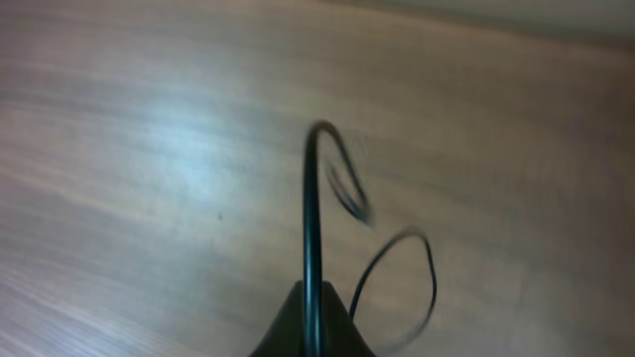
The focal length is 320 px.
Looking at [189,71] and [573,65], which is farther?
[189,71]

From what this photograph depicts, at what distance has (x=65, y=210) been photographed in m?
0.47

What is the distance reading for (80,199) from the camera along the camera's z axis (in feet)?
1.55

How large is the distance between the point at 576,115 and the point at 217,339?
52.8 cm

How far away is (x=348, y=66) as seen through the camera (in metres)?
0.44

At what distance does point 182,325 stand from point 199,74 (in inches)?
13.85

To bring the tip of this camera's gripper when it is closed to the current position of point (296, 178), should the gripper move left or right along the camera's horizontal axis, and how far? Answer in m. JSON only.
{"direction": "left", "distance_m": 0.024}

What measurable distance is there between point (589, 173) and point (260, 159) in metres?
0.41

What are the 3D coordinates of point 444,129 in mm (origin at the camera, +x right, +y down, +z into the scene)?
(167, -62, 411)

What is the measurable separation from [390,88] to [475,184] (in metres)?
0.16

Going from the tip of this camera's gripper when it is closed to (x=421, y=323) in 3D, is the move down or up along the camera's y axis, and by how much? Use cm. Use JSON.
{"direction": "down", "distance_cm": 13.7}

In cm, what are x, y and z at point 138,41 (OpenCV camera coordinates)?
(-27.7, -21.6, 50.3)

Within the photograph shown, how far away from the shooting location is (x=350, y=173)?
0.42 meters

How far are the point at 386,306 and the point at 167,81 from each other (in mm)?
441

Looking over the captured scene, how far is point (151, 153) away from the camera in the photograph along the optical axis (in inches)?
18.38

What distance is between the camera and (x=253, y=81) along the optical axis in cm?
46.1

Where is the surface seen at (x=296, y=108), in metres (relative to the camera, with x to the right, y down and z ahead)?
(-0.025, -0.096, 0.445)

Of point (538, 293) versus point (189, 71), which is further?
point (189, 71)

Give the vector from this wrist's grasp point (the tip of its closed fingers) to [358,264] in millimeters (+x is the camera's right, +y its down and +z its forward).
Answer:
(55, 72, 304)

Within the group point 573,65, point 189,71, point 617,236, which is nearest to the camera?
point 617,236

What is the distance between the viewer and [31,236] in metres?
0.47

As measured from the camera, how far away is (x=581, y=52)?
1.318 feet

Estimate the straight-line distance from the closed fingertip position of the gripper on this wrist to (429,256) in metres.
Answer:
0.33

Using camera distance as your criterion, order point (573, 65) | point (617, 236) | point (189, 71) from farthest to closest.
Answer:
point (189, 71) > point (573, 65) > point (617, 236)

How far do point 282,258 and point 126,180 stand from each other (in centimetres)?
25.8

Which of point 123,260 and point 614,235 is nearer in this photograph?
point 614,235

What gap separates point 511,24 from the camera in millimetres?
419
